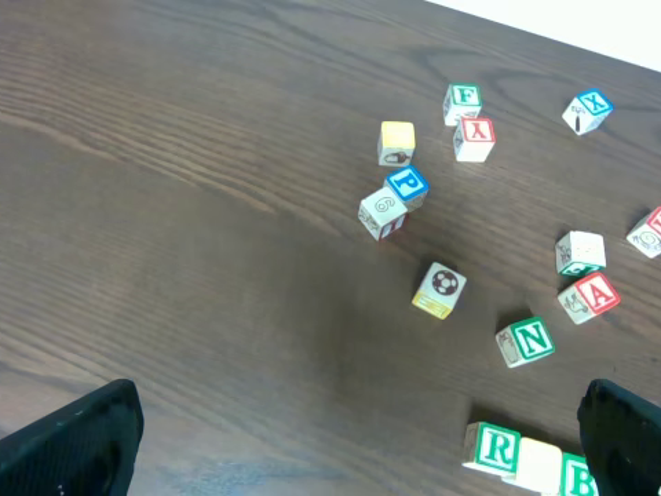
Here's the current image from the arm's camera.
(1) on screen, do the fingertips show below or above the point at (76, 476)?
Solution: In the picture, the fingertips are above the point at (76, 476).
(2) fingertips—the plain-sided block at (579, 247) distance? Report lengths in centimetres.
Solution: The plain-sided block at (579, 247) sits 34.7 cm from the gripper's fingertips.
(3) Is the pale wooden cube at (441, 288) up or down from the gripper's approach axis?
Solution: To aim directly at the pale wooden cube at (441, 288), the end effector must shift, in its own frame, down.
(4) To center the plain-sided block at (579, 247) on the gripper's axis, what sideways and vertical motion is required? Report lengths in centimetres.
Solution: The in-plane displacement from the gripper axis to the plain-sided block at (579, 247) amounts to 19.0 cm right and 9.5 cm down.
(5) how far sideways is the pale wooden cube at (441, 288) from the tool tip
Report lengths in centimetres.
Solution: Seen from the wrist camera, the pale wooden cube at (441, 288) is offset from the fingertips by 6.7 cm right.
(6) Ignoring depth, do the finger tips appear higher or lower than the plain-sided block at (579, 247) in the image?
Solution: The finger tips are lower in the image.
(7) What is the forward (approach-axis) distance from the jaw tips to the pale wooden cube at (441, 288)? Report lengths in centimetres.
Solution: The forward offset of the pale wooden cube at (441, 288) from the gripper's fingertips along the approach axis is 23.3 cm.
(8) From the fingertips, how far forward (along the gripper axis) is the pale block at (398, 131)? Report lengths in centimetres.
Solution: To be level with the pale block at (398, 131), the gripper must still advance 35.4 cm.
